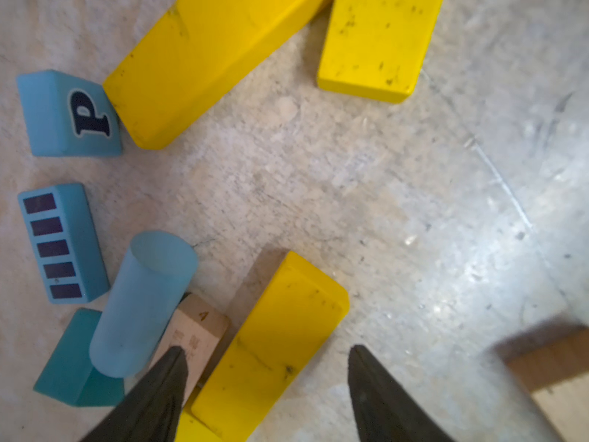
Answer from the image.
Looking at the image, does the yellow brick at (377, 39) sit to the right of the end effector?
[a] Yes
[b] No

[a] Yes

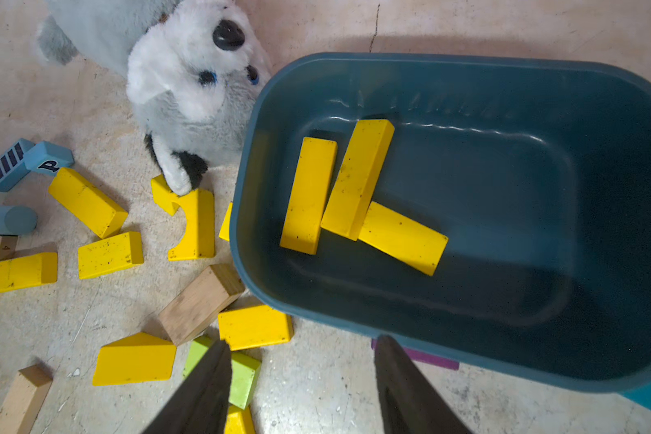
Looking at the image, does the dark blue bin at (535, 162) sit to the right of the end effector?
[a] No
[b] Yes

[b] Yes

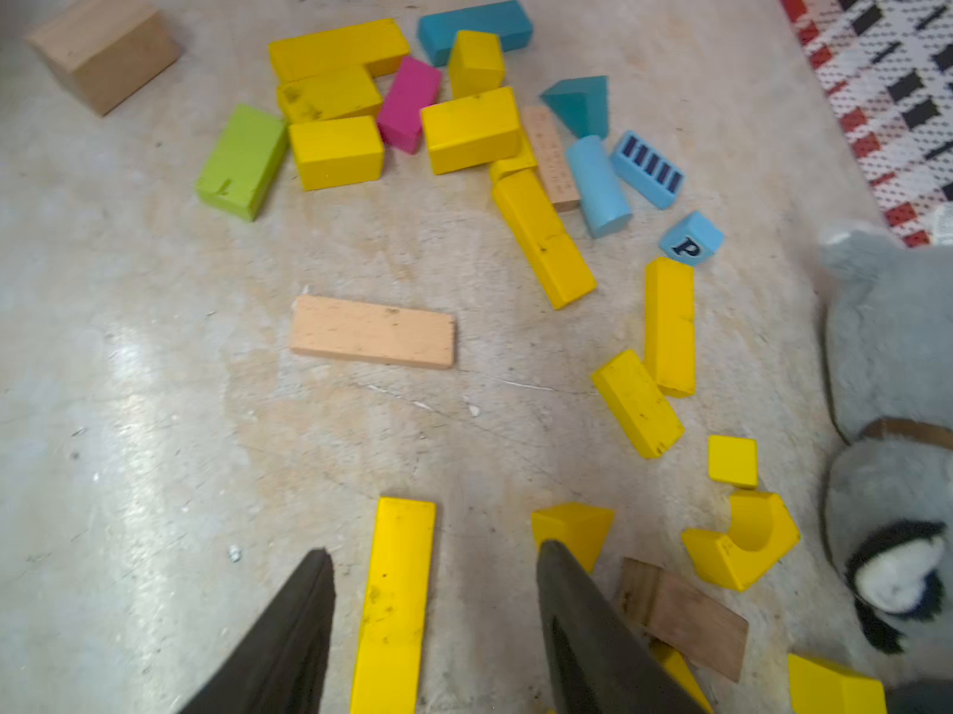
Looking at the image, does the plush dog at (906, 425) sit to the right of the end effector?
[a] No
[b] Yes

[b] Yes

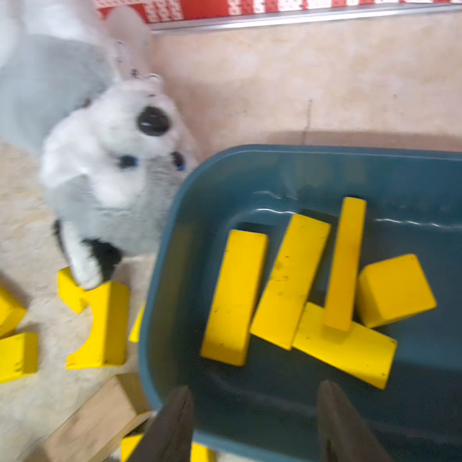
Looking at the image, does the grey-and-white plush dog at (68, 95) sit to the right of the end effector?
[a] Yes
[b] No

[b] No

